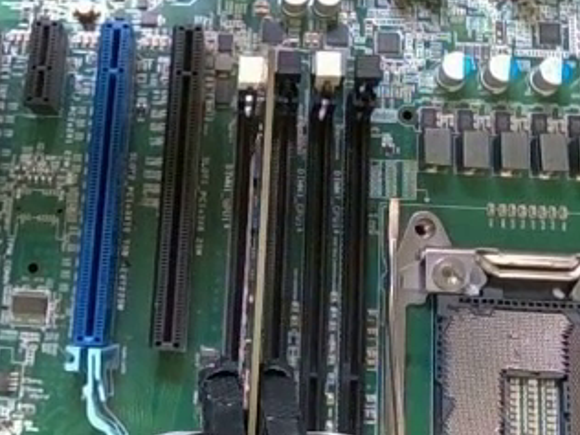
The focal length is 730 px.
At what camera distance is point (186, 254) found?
7.66 inches

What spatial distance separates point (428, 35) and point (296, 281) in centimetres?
8.1

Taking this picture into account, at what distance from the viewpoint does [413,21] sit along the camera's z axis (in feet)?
0.705

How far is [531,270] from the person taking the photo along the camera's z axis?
203mm

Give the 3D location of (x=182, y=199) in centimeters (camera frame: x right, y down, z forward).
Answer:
(-3.0, -0.5, 19.6)

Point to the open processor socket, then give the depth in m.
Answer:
(531,384), 0.198 m

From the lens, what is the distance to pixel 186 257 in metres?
0.194

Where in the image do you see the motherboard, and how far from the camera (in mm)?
(24,200), 197 mm

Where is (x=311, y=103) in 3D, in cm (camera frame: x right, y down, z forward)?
(0.5, -3.2, 20.2)

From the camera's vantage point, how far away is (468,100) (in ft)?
0.695

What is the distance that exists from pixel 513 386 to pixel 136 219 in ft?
0.357

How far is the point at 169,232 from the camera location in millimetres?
195

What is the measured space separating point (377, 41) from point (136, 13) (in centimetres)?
7.1

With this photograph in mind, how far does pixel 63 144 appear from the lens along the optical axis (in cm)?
20.1

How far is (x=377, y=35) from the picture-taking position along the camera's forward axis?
8.39 inches
